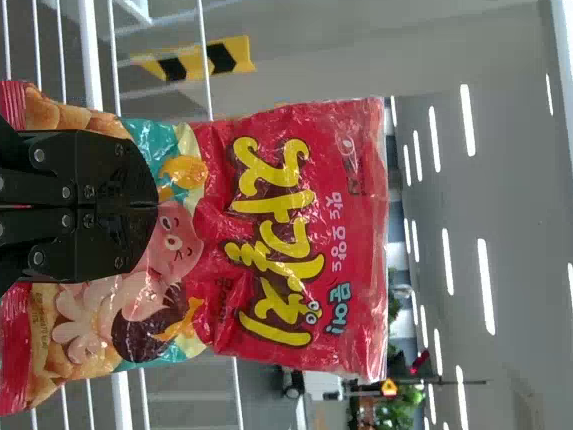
The z-distance from the camera to the surface at (462, 39) is 1.36 meters.
distance from the surface at (231, 42) to the surface at (270, 402) is roughly 3.84 meters
Out of the surface at (231, 42) and the surface at (270, 402), the one further from the camera is the surface at (270, 402).
The direct distance between the surface at (276, 428) and the surface at (462, 39) works out to 4.22 meters.
When the surface at (88, 60) and the surface at (480, 50) are compared by distance to the camera, the closer is the surface at (88, 60).
From the look of it, the surface at (283, 398) is 4.69 meters from the camera.
Looking through the camera, the surface at (276, 428) is about 4.30 meters away.
